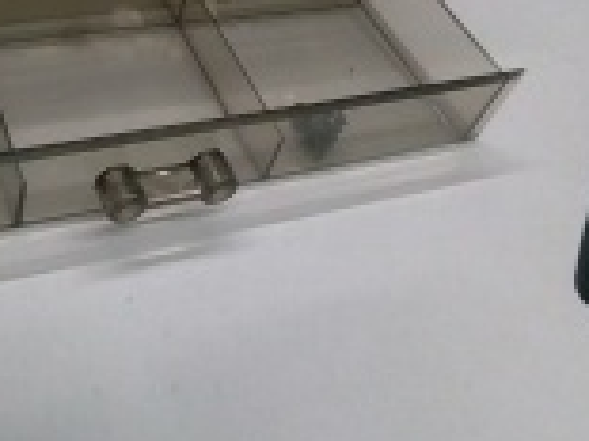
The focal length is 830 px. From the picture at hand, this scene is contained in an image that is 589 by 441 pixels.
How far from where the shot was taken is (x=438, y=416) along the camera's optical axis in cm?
21.1

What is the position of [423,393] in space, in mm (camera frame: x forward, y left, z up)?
(214, -29, -41)

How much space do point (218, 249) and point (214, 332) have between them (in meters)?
0.025

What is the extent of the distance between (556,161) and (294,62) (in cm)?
8.9

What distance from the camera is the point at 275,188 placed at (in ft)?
0.784

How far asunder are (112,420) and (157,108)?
0.098 meters

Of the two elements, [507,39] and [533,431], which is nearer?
[533,431]

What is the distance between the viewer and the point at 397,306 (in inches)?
8.97

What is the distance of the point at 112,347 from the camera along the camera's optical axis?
19.2 cm

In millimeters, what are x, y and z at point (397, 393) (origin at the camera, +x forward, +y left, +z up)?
(211, -23, -41)

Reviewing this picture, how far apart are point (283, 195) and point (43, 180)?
74mm

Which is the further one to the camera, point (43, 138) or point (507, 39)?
point (507, 39)

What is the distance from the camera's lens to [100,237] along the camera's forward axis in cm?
21.0

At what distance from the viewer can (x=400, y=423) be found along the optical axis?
20.6 centimetres

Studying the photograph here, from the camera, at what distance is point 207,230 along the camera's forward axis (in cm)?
22.2

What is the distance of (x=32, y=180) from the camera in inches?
7.43

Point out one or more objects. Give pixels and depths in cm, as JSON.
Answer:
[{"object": "drawer handle", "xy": [157, 184], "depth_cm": 20.7}]

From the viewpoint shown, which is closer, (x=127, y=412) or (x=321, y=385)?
(x=127, y=412)
